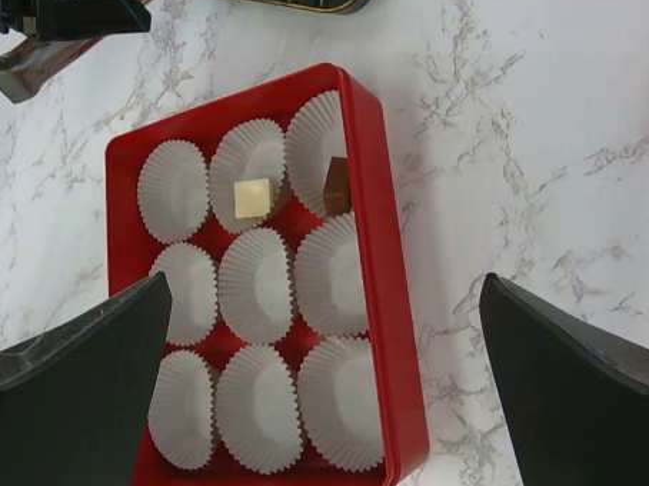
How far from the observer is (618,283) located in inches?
12.09

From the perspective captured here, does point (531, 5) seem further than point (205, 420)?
No

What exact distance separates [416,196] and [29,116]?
1.407 feet

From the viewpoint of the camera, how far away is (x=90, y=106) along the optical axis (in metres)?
0.526

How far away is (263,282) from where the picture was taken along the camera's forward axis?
15.13 inches

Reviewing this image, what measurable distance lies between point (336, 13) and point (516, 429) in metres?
0.342

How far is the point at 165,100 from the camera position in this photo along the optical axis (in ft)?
1.580

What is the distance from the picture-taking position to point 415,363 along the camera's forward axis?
34.1 cm

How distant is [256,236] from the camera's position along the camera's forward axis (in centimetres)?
38.6

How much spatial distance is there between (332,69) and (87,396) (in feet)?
0.910

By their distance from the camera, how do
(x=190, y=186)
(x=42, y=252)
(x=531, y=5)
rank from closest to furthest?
(x=531, y=5) < (x=190, y=186) < (x=42, y=252)

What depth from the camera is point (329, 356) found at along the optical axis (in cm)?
35.5

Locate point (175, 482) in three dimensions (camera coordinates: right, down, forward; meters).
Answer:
(-0.099, 0.158, 0.377)

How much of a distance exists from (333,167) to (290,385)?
0.144 metres

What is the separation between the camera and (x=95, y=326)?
10.8cm

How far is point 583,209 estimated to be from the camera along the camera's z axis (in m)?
0.319

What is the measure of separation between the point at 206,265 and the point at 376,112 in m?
0.160

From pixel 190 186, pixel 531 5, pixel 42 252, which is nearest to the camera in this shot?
pixel 531 5

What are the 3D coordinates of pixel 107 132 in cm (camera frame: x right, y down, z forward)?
(-20.0, -10.2, 51.1)

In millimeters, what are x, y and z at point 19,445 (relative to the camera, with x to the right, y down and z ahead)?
(-43, 29, 80)

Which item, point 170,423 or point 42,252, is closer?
point 170,423

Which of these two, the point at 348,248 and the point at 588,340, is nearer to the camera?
the point at 588,340

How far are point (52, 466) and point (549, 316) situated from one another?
9.3 centimetres
